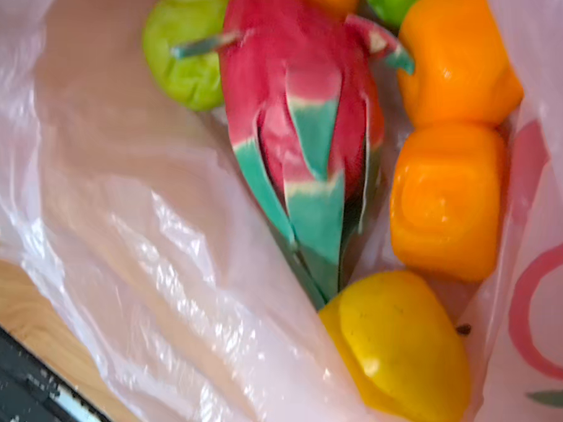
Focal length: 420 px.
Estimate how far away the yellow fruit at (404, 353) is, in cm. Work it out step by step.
Actual size ≈ 5.1 cm
Edge pixels: (354, 380), (455, 328)
Apparent size = √((455 - 354)² + (380 - 328)²) = 114 px
Distance = focal length × actual size / apparent size = 420 × 5.1 / 114 = 18.8 cm
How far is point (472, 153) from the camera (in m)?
0.19
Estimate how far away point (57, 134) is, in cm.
18.5
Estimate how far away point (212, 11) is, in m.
0.24
